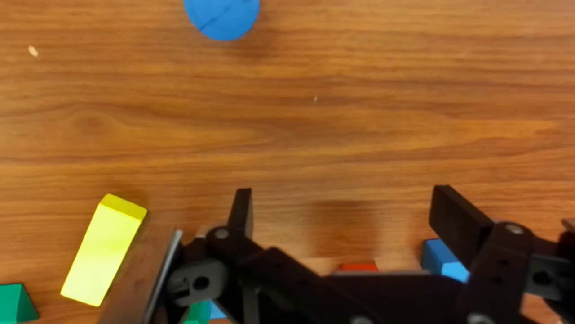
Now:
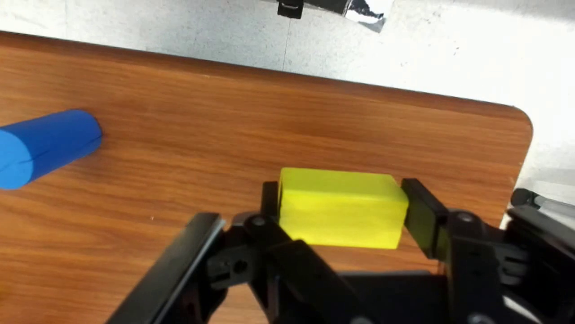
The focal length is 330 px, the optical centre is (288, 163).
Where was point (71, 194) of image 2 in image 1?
[226, 84]
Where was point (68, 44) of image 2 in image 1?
out of view
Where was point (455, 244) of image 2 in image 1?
on the gripper
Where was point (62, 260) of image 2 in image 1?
[218, 164]
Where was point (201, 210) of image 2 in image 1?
[369, 81]
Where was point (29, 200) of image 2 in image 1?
[179, 98]
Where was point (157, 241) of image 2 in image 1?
[320, 126]
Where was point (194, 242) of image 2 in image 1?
on the gripper
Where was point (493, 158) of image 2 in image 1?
out of view
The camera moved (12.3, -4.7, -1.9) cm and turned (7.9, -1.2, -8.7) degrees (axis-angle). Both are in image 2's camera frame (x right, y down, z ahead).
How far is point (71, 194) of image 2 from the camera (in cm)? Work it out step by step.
In image 1: (226, 84)
Lens distortion: small
Without the rotation = (226, 84) rotated by (-7.9, 1.2, 8.7) degrees = (243, 123)
Disparity in x = 243 - 71 = 172 px
Pixels from centre = 243 - 288 = -45 px
Depth = (focal length * move right - pixels from centre * move ahead) / disparity = (330 * 12.3 - (-45) * (-1.9)) / 172 = (4059 - 85.5) / 172 = 3973.5 / 172 = 23.1 cm
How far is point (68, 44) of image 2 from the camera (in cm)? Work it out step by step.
In image 1: out of view, so can't triangulate
Depth by eye ~ 21.0 cm
